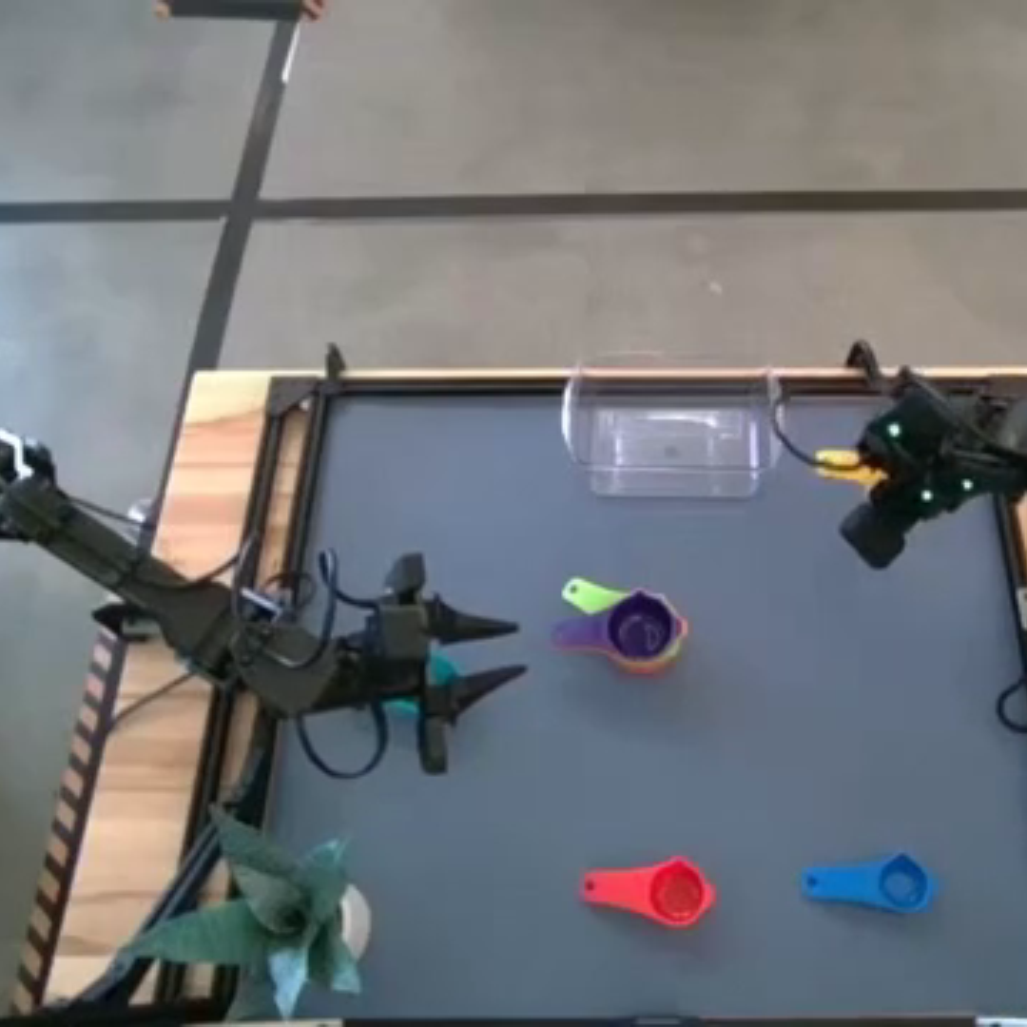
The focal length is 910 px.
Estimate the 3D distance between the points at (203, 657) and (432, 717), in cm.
18.5
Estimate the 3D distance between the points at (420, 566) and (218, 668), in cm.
17.7
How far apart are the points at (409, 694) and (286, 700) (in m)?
0.123
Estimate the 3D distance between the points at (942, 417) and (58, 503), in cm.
73.2
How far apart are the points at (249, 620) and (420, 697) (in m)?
0.150
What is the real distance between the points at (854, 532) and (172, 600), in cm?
60.7
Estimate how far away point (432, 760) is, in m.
0.709
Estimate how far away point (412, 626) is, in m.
0.708
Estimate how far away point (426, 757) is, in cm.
70.9
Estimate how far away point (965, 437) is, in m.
0.792
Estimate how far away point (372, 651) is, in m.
0.722
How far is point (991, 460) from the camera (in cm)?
76.4
